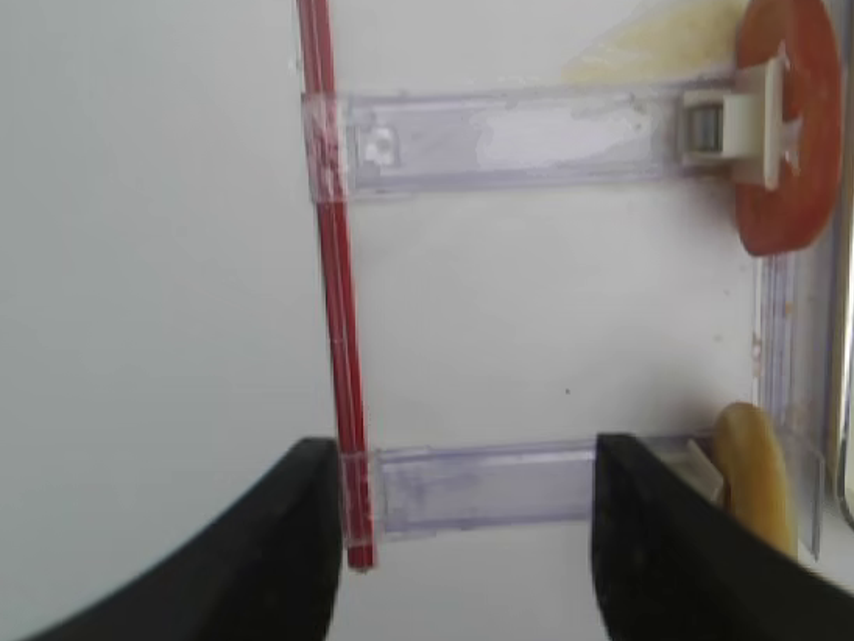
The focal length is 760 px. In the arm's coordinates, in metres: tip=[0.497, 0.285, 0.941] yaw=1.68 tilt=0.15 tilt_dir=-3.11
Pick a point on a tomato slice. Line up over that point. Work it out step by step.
Tomato slice: pixel (784, 22)
Going straight down, the gripper lands at: (455, 285)
Gap right in the image: about 0.096 m
Gap up in the image: about 0.087 m
Image right, in the arm's axes = (cos(yaw), sin(yaw)) = (cos(1.68), sin(1.68)) = (-0.109, 0.994)
Image up, in the arm's axes = (-sin(yaw), cos(yaw)) = (-0.994, -0.109)
Move = gap right * image right + gap up * image up = 0.096 * (-0.109, 0.994) + 0.087 * (-0.994, -0.109) = (-0.097, 0.086) m
Goal = tip + move = (0.497, 0.285) + (-0.097, 0.086) = (0.400, 0.371) m
Distance to move = sqrt((-0.097)^2 + 0.086^2) = 0.130 m
Lined up before the move (within 0.02 m)? 0.130 >= 0.02, so no
